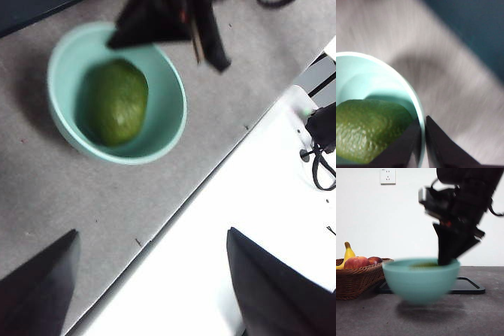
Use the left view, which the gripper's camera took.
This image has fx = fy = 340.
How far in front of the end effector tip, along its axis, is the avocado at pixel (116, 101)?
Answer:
18.8 centimetres in the pointing direction.
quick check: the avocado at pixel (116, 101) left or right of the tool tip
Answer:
Left, as far as I can tell.
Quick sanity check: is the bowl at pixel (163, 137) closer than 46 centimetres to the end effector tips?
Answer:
yes
